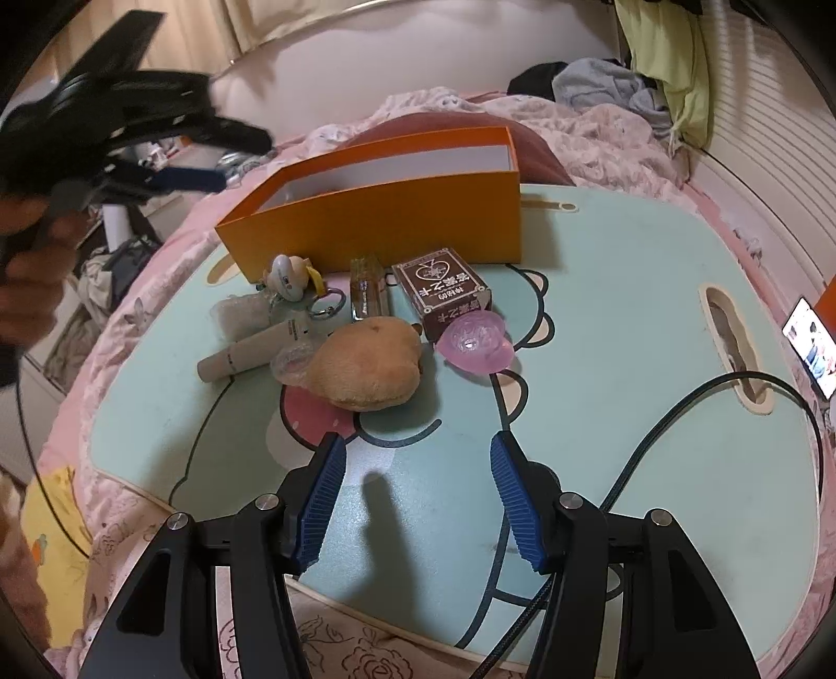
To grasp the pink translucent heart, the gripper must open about 3.1 cm.
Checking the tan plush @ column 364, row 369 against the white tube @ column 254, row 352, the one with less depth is the tan plush.
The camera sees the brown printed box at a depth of 16.8 cm.
